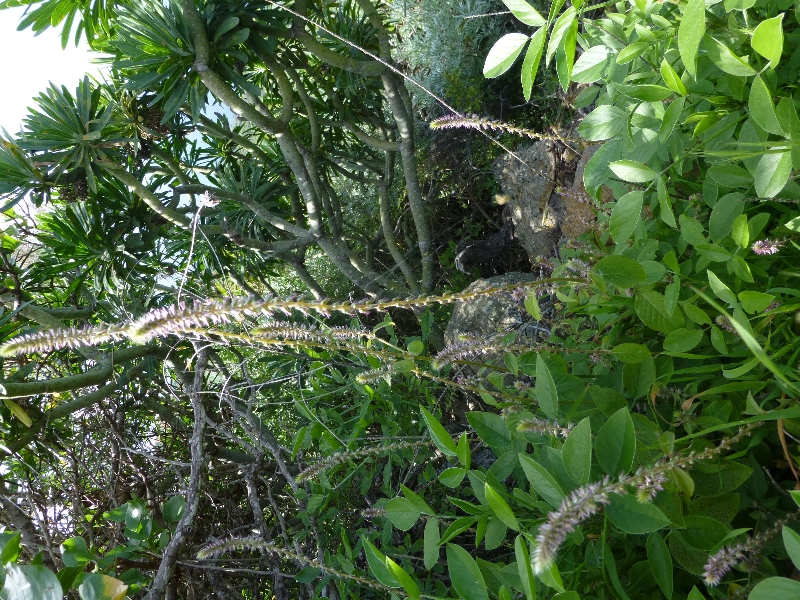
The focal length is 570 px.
### What's the range from the camera to the flowering spike near (491, 125)?
1) 68.4 cm 2) 187.5 cm 3) 113.2 cm 4) 41.3 cm
1) 68.4 cm

### From the camera's point of view, is the surface at (372, 409) or the surface at (640, 136) farther away?
1) the surface at (640, 136) 2) the surface at (372, 409)
2) the surface at (372, 409)

### What is the distance between the camera and the green leaf near (532, 61)?
1) 48.0 cm 2) 24.9 cm
1) 48.0 cm

### Let me check the distance from the green leaf near (532, 61) to the flowering spike near (491, 125).
1) 66.1 cm 2) 20.5 cm 3) 119.0 cm 4) 36.8 cm
2) 20.5 cm

### What's the camera depth reading for the surface at (597, 74)?
1) 92.3 cm 2) 53.3 cm 3) 30.8 cm 4) 159.9 cm
2) 53.3 cm

### Give me the range from the camera to the surface at (595, 125).
1) 52.0 cm 2) 28.7 cm
1) 52.0 cm

